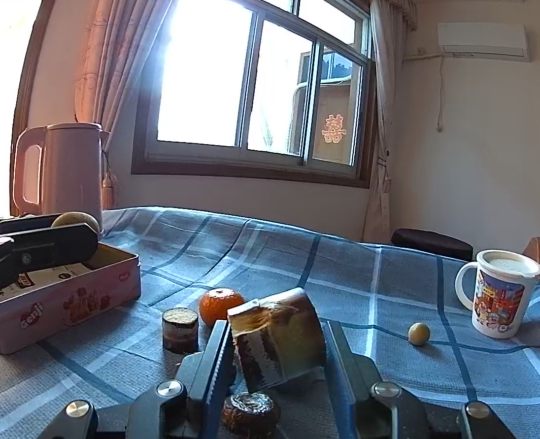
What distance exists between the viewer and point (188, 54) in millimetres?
1391

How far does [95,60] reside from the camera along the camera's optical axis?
961 mm

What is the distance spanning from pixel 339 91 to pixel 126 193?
175.3 centimetres

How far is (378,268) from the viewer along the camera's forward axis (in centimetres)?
45.2

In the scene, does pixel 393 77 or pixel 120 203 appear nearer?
pixel 120 203

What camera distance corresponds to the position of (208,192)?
1543 millimetres

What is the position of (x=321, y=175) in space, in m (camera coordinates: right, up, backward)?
(0.340, 0.295, -2.064)

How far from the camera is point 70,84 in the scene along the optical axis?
0.989 m

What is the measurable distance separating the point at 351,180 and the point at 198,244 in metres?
1.955

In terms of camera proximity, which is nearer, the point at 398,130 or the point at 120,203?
the point at 120,203

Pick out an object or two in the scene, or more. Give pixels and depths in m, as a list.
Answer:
- brown-and-yellow cut chunk [279, 343]: 0.095 m
- small round yellow fruit [418, 334]: 0.290 m
- printed white mug [500, 298]: 0.295 m
- pink tin [68, 305]: 0.250 m
- pink kettle [61, 176]: 0.479 m

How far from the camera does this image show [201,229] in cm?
55.3

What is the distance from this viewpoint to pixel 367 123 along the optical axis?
7.710 feet

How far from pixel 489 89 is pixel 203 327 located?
266.2 cm

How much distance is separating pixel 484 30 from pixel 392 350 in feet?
8.932

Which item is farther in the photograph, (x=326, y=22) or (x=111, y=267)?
(x=326, y=22)

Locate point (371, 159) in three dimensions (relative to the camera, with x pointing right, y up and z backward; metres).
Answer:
(0.821, 0.504, -2.426)

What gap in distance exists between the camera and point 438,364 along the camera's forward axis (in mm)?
253
